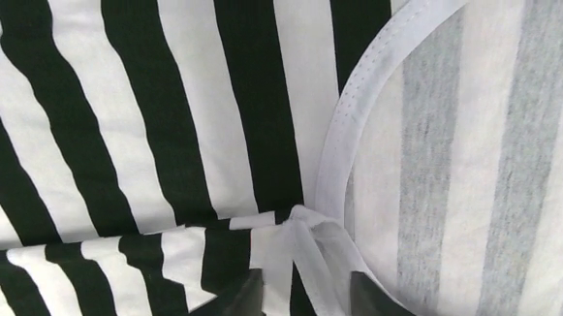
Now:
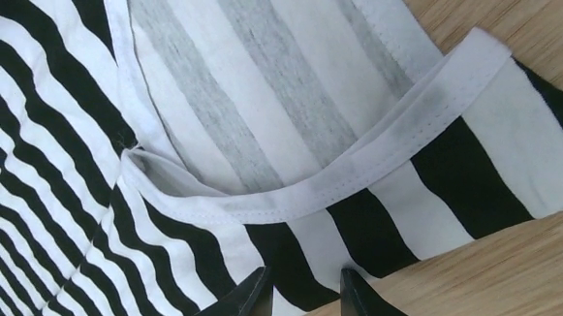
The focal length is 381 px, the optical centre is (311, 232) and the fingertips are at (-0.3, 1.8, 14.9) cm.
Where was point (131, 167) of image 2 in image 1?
[302, 230]
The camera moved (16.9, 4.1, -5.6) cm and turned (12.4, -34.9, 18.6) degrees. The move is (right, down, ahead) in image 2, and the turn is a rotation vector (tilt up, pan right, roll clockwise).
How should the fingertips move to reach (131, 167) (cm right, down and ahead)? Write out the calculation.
Same point in image 1: (302, 230)
Lens distortion: small
Corrected for the turn = (302, 230) rotated by (-12.4, 34.9, -18.6) degrees = (579, 282)
Shift in x = 579 - 131 = 448 px
Pixels from centre = 579 - 311 = 268 px
Depth = (focal length * move right - pixels from centre * move ahead) / shift = (381 * 16.9 - 268 * (-5.6)) / 448 = (6438.9 - (-1500.8)) / 448 = 7939.7 / 448 = 17.7 cm
Right of the camera = (x - centre x) * depth / focal length = (131 - 311) * 17.7 / 381 = -8.4 cm
Down from the camera = (y - centre y) * depth / focal length = (167 - 232) * 17.7 / 381 = -3.0 cm
Offset = (right, down, depth) - fingertips = (-8.4, -3.0, 17.7) - (-0.3, 1.8, 14.9) = (-8.1, -4.8, 2.8) cm
Would the fingertips close on that exact spot? no
